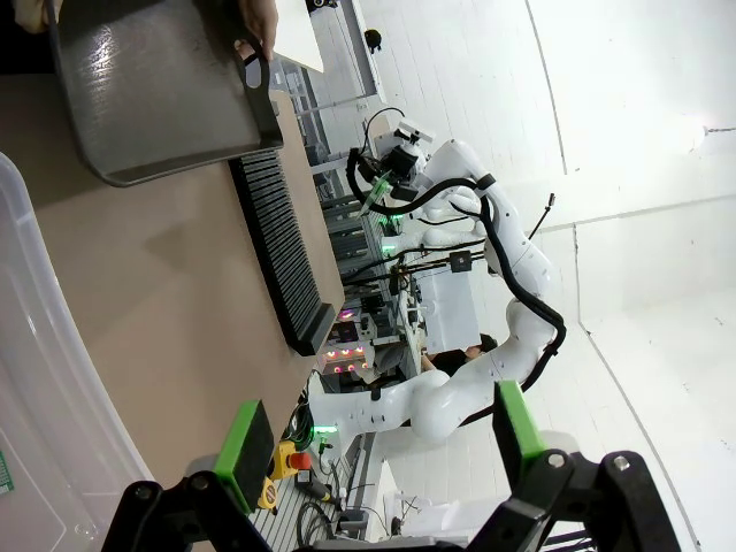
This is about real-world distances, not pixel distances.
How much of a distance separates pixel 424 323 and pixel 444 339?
7.92 inches

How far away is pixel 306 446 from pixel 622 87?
14.755 feet

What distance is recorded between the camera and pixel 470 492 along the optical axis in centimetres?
311.4

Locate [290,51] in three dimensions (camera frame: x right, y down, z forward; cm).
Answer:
(-22.3, -66.9, 106.8)

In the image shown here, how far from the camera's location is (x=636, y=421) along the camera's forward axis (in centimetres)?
298.7

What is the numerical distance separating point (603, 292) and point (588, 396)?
149.1 cm

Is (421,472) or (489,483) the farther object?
(421,472)

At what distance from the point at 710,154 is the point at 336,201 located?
4.31m

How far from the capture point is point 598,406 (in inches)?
131.98

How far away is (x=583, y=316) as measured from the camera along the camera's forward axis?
4.59 m

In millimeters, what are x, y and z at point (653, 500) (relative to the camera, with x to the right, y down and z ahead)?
(76, 58, 81)

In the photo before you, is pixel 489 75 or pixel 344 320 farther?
pixel 489 75

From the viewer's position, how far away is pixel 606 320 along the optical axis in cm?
445.2

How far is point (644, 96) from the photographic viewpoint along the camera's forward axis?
3446 millimetres

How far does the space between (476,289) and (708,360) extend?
2736 mm

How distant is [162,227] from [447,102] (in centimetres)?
398.4

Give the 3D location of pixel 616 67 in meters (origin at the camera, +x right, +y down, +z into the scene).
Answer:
(2.601, -2.241, 3.391)

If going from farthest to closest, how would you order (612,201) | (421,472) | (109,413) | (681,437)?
1. (612,201)
2. (421,472)
3. (681,437)
4. (109,413)

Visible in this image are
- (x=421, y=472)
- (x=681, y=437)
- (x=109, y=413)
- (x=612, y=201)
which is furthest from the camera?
(x=612, y=201)

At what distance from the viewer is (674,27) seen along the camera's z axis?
301.9cm

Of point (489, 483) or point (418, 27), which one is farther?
point (418, 27)

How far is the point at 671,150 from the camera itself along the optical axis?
3.60 metres

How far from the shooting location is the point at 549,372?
4.05 m
